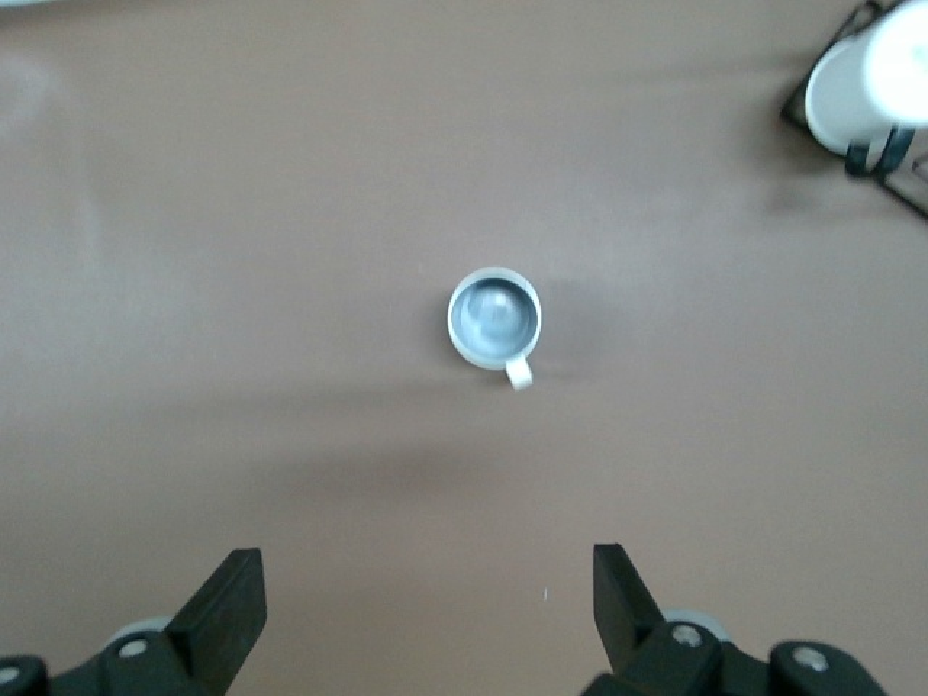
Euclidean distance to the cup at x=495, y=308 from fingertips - 42.3 cm.
